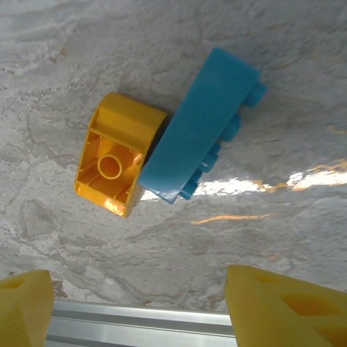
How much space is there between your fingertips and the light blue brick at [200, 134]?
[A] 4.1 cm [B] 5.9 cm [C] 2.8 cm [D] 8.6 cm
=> B
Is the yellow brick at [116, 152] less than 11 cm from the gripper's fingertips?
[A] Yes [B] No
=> A
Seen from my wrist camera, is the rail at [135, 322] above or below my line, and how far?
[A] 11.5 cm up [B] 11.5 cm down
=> B
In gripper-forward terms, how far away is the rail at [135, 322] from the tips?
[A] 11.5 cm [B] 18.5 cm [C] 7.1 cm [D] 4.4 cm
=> C
